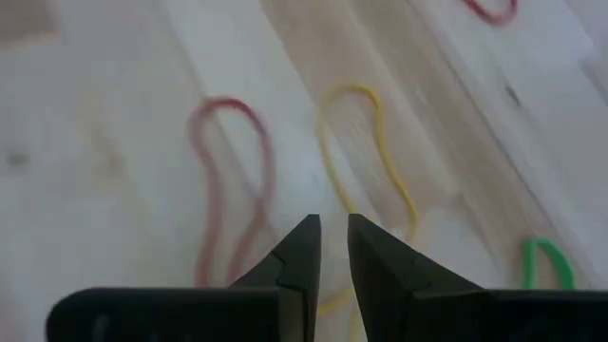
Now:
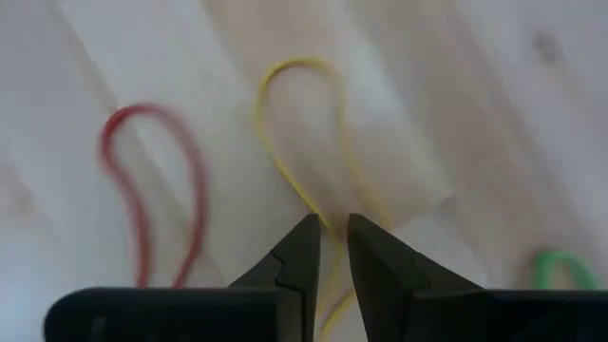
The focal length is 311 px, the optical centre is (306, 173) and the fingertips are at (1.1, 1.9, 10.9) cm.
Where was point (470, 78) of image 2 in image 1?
[467, 110]
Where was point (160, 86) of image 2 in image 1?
[243, 87]
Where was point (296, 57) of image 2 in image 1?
[350, 82]
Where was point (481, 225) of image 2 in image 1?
[482, 216]
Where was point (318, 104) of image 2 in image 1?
[365, 118]
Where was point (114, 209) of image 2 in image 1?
[193, 178]
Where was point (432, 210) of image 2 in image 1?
[447, 202]
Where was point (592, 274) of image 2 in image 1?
[567, 259]
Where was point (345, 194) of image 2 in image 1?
[383, 182]
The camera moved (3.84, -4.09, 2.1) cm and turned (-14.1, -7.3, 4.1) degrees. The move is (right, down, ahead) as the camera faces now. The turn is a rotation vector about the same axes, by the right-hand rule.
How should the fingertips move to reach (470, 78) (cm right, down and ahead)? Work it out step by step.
Match in image 1: (467, 110)
Lens distortion: small
With the camera's turn undone = (467, 110) rotated by (14.1, 7.3, -4.1) degrees = (531, -1)
Parallax in y = -1 − 78 = -79 px
Pixels from centre = -1 − 173 = -174 px
Depth = (focal length × move down − pixels from centre × move ahead) / parallax = (311 × (-4.09) − (-174) × 2.1) / (-79) = (-1271.99 − (-365.4)) / (-79) = -906.59 / (-79) = 11.5 cm
Right of the camera ≈ 6.2 cm
Down from the camera ≈ -3.6 cm
Offset = (right, down, depth) − fingertips = (6.2, -3.6, 11.5) − (1.1, 1.9, 10.9) = (5.1, -5.5, 0.6) cm
Would closing now pinch that exact spot? no
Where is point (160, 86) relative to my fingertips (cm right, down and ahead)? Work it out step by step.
Match in image 1: (243, 87)
Lens distortion: small
With the camera's turn undone = (243, 87) rotated by (14.1, 7.3, -4.1) degrees = (270, 3)
Parallax in x = 270 − 160 = 110 px
Pixels from centre = 270 − 306 = -36 px
Depth = (focal length × move right − pixels from centre × move ahead) / parallax = (311 × 3.84 − (-36) × 2.1) / 110 = (1194.24 − (-75.6)) / 110 = 1269.84 / 110 = 11.5 cm
Right of the camera = (x − centre x) × depth / focal length = (160 − 306) × 11.5 / 311 = -5.4 cm
Down from the camera = (y − centre y) × depth / focal length = (86 − 173) × 11.5 / 311 = -3.2 cm
Offset = (right, down, depth) − fingertips = (-5.4, -3.2, 11.5) − (1.1, 1.9, 10.9) = (-6.5, -5.1, 0.6) cm
Would closing now pinch that exact spot? no
